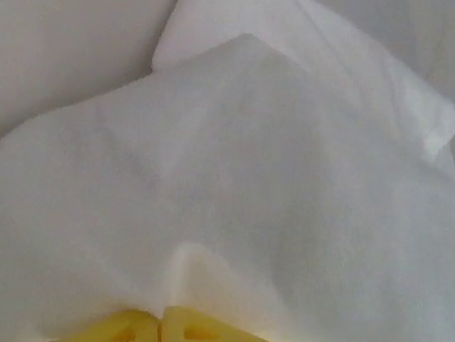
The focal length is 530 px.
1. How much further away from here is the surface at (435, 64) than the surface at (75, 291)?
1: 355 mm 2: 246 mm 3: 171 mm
2
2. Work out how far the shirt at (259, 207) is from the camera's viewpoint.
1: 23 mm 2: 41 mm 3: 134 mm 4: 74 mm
3
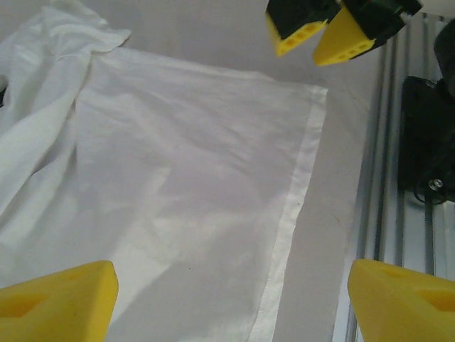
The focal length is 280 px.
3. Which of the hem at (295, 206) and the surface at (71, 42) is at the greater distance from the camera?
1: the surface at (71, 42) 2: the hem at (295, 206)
1
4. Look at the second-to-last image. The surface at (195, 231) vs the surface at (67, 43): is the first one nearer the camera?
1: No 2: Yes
2
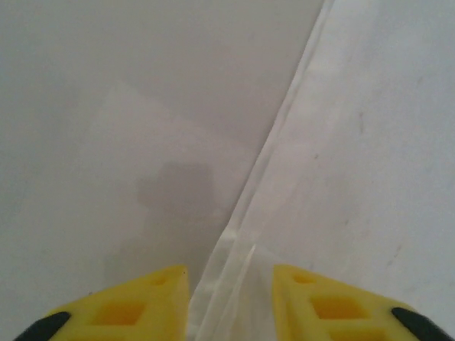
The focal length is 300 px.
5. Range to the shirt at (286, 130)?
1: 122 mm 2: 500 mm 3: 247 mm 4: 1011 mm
1
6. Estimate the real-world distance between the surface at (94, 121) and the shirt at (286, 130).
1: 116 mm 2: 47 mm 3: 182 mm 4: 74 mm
4
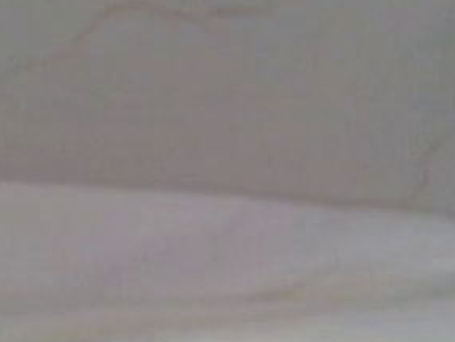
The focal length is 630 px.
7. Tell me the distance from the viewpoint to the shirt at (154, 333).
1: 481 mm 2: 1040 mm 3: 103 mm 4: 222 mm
4
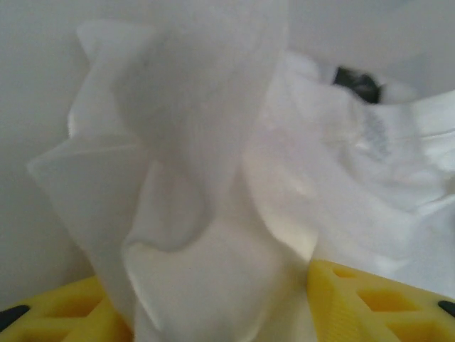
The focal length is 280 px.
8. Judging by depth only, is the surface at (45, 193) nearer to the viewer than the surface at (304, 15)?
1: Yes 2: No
1
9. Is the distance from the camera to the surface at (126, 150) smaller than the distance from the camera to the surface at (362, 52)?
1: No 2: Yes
2
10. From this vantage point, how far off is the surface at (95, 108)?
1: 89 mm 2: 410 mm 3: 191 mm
1
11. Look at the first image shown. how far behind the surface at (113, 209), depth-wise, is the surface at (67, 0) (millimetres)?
32 mm
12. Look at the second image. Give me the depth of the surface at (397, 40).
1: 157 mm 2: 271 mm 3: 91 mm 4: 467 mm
4
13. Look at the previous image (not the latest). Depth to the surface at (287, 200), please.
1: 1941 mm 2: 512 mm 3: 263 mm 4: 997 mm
3
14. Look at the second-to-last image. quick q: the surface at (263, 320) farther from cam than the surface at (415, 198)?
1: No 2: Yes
1
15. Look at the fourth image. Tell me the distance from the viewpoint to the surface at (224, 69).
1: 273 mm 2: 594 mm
1
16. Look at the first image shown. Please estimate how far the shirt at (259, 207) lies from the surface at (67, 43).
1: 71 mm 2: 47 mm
1
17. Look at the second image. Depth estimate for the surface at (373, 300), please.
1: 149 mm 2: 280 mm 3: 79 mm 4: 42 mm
3
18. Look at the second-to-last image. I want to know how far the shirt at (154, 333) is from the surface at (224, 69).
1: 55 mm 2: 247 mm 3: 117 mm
3
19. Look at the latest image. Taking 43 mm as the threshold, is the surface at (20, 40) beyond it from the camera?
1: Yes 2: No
1
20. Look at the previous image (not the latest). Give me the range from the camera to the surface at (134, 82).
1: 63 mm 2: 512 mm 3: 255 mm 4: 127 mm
3
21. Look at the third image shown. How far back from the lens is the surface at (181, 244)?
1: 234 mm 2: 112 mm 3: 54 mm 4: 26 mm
2
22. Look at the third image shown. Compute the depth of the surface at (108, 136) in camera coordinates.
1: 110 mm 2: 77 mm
1
